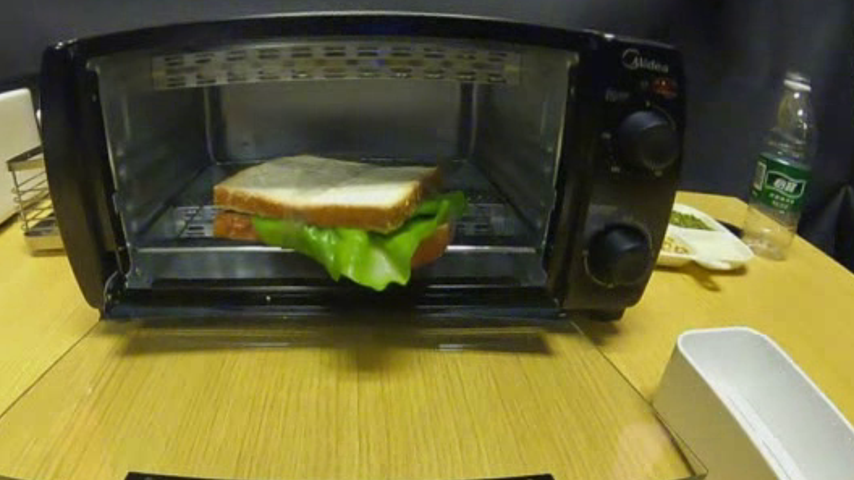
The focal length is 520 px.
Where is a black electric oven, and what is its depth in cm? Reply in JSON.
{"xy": [534, 107], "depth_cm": 27.1}
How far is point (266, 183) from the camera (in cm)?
27.1
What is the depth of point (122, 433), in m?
0.224
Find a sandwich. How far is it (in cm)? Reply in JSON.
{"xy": [355, 212], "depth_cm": 24.5}
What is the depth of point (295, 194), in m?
0.258
